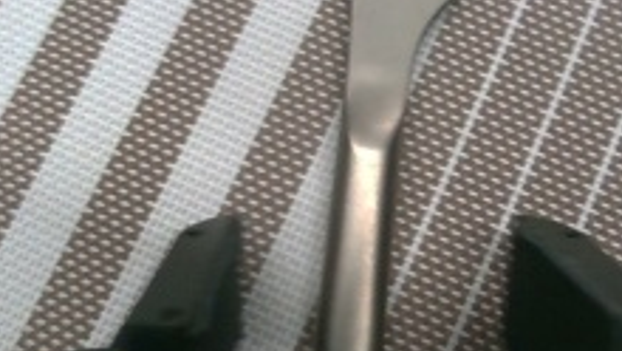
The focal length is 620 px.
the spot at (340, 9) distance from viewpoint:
4.7 inches
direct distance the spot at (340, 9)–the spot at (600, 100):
2.0 inches
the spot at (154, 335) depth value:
2.6 inches
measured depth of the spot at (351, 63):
4.4 inches
